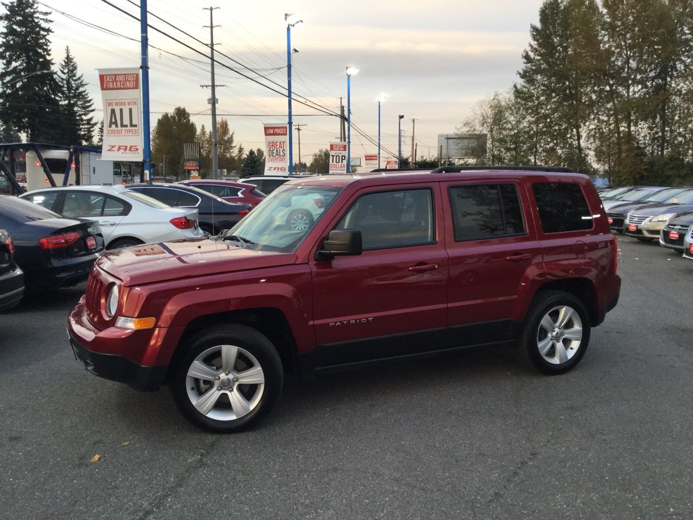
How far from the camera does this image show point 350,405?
4.60 metres

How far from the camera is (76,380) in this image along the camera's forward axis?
5.12 metres

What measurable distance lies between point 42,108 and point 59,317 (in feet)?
203

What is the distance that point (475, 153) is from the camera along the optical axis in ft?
186

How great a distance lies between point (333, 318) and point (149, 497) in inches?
65.7

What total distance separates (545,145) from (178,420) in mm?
42890

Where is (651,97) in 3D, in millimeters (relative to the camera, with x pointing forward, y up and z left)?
(33000, 8974, -16881)

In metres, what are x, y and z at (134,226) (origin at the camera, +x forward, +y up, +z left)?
(9.55, 0.53, 3.39)

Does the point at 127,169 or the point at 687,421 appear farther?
the point at 127,169

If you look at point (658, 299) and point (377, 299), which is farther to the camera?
point (658, 299)

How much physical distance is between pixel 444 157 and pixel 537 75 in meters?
18.3

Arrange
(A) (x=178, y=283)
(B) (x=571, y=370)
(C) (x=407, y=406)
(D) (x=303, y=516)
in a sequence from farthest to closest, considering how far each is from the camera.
1. (B) (x=571, y=370)
2. (C) (x=407, y=406)
3. (A) (x=178, y=283)
4. (D) (x=303, y=516)

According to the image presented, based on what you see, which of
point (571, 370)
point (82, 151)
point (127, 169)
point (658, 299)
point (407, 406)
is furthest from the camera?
point (127, 169)

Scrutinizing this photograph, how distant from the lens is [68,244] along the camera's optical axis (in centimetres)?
766

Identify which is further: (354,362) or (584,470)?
(354,362)

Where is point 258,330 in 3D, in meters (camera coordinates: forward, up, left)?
(4.27, -0.50, 0.63)

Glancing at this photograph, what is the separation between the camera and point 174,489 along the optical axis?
133 inches

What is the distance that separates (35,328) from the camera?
22.8 feet

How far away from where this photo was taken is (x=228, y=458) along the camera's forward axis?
376cm

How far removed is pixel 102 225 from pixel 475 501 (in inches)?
316

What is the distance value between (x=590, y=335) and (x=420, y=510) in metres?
3.75

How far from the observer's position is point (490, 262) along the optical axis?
4809 mm

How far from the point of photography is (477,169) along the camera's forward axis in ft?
17.1
